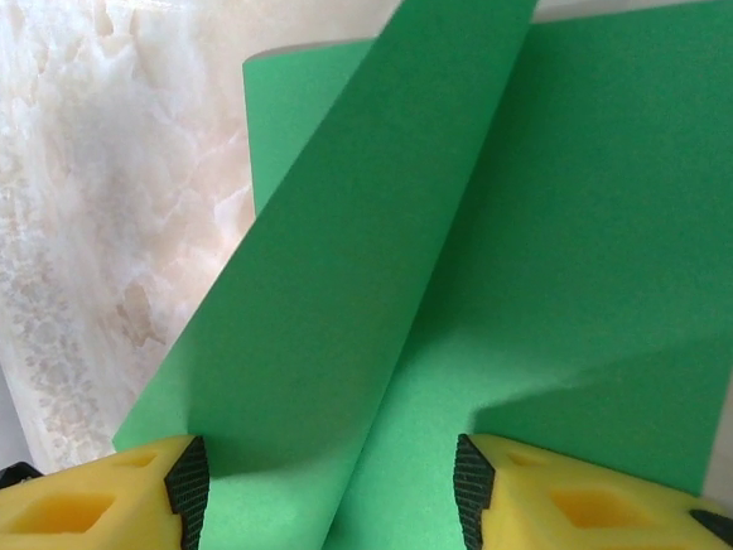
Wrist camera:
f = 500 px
Seen from my wrist camera, is the paper at pixel x=557, y=216 above or below my line, and how far (inches)?
Answer: Up 1.9 inches.
In which lateral direction, left or right, does the paper at pixel x=557, y=216 sit relative to the gripper?
Answer: Right.
For this image, determine the depth of the paper at pixel x=557, y=216. (in inches)
Answer: Approx. 2.8 inches.
